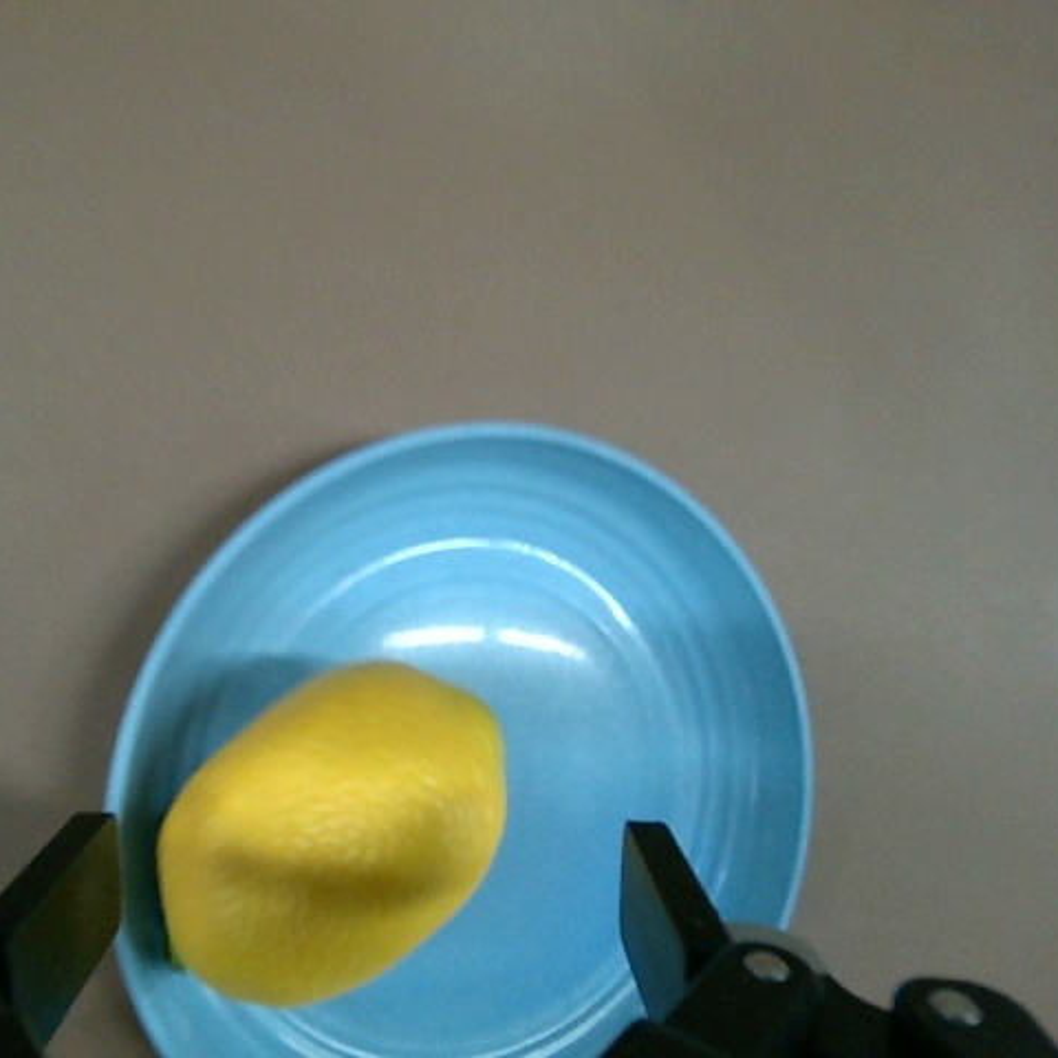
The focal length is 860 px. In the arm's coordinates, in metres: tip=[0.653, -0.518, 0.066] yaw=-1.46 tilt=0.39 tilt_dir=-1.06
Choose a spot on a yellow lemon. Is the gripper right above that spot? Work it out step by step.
Yellow lemon: pixel (336, 829)
Where the gripper would land: (365, 855)
Gap right in the image ≈ -0.004 m
Gap up in the image ≈ 0.006 m
Image right, in the arm's axes = (cos(yaw), sin(yaw)) = (cos(-1.46), sin(-1.46)) = (0.111, -0.994)
Image up, in the arm's axes = (-sin(yaw), cos(yaw)) = (0.994, 0.111)
Move = gap right × image right + gap up × image up = -0.004 × (0.111, -0.994) + 0.006 × (0.994, 0.111) = (0.006, 0.005) m
Target = tip + move = (0.653, -0.518) + (0.006, 0.005) = (0.659, -0.513) m
Length of the move = √(0.006² + 0.005²) = 0.008 m
Lined up (within 0.02 m)? 0.008 < 0.02, so yes
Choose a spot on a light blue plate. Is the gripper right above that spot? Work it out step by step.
Light blue plate: pixel (686, 664)
Where the gripper would land: (365, 855)
Gap right in the image ≈ 0.116 m
Gap up in the image ≈ 0.028 m
Image right, in the arm's axes = (cos(yaw), sin(yaw)) = (cos(-1.46), sin(-1.46)) = (0.111, -0.994)
Image up, in the arm's axes = (-sin(yaw), cos(yaw)) = (0.994, 0.111)
Move = gap right × image right + gap up × image up = 0.116 × (0.111, -0.994) + 0.028 × (0.994, 0.111) = (0.041, -0.112) m
Target = tip + move = (0.653, -0.518) + (0.041, -0.112) = (0.694, -0.630) m
Length of the move = √(0.041² + (-0.112)²) = 0.119 m
Lined up (within 0.02 m)? 0.119 ≥ 0.02, so no
